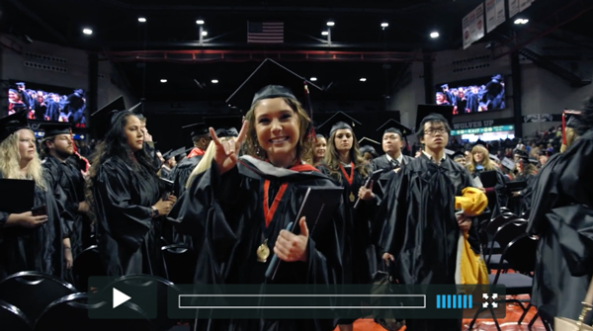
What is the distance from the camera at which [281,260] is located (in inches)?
59.1

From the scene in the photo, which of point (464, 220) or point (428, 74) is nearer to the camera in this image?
point (464, 220)

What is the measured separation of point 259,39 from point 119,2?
19.3ft

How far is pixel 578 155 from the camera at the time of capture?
7.75 ft

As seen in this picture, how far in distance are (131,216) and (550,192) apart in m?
2.89

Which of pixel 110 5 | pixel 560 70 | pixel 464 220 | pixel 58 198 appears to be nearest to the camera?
pixel 464 220

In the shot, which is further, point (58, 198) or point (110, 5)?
point (110, 5)

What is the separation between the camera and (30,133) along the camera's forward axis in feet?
12.8

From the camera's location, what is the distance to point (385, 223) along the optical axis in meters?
3.74

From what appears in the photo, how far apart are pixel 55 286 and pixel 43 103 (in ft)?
64.2

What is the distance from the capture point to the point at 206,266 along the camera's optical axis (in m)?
1.71

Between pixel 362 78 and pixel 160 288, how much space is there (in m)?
23.8

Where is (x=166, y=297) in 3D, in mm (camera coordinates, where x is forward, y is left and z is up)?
(2430, 749, -763)

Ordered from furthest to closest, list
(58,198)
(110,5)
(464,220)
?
1. (110,5)
2. (58,198)
3. (464,220)

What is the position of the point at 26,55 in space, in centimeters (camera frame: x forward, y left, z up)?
(1848, 1185, 481)

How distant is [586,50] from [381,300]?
23669 mm

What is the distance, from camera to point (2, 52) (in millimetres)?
17078

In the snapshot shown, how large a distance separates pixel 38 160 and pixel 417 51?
67.3 feet

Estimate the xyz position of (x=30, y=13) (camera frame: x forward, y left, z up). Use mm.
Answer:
(16016, 10114, 5779)

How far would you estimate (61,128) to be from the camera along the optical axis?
17.0ft

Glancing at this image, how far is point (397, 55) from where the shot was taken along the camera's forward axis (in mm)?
19891

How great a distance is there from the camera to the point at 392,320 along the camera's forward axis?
13.9 ft

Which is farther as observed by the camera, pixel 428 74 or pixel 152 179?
pixel 428 74
